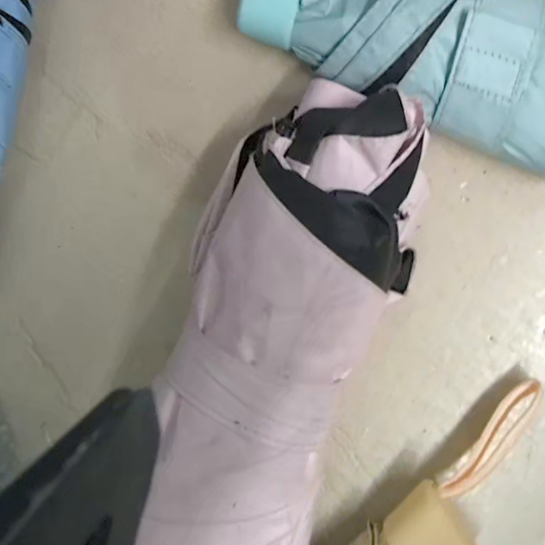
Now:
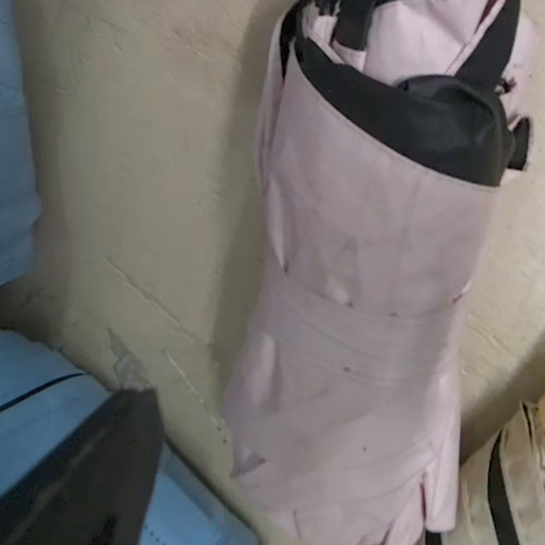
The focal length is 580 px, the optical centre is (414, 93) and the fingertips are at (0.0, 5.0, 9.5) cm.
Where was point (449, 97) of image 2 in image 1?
[363, 208]
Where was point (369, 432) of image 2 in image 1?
[241, 487]
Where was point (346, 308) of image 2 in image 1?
[249, 365]
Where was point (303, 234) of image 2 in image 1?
[228, 298]
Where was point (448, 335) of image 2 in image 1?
[326, 411]
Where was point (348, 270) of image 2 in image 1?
[260, 331]
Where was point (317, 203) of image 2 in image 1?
[248, 272]
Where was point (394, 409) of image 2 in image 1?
[268, 467]
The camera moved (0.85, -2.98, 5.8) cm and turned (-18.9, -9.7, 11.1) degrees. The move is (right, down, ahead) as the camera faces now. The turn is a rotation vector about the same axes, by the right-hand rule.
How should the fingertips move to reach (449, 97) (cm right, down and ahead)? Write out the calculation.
Match in image 1: (363, 208)
Lens distortion: small, but non-square pixels can throw off triangulation
Estimated depth: about 13.7 cm
Right of the camera = (x - centre x) * depth / focal length = (449 - 414) * 13.7 / 580 = 0.8 cm
Down from the camera = (y - centre y) * depth / focal length = (97 - 93) * 13.7 / 580 = 0.1 cm
From the fingertips = (right, down, depth) - fingertips = (0.8, 0.1, 13.7) - (0.0, 5.0, 9.5) = (0.8, -4.9, 4.2) cm
Between the fingers? no
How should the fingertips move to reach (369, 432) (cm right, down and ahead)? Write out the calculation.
Match in image 1: (241, 487)
Lens distortion: small
Without the rotation = (241, 487) rotated by (18.9, 9.7, -11.1) degrees = (410, 259)
Shift in y = 259 - 432 = -173 px
Pixels from centre = 259 - 93 = 166 px
Depth = (focal length * move down - pixels from centre * move ahead) / shift = (580 * (-2.98) - 166 * 5.8) / (-173) = (-1728.4 - 962.8) / (-173) = -2691.2 / (-173) = 15.6 cm
Right of the camera: about -1.2 cm
Down from the camera: about 8.6 cm
From the fingertips = (right, down, depth) - fingertips = (-1.2, 8.6, 15.6) - (0.0, 5.0, 9.5) = (-1.2, 3.6, 6.1) cm
Between the fingers? no
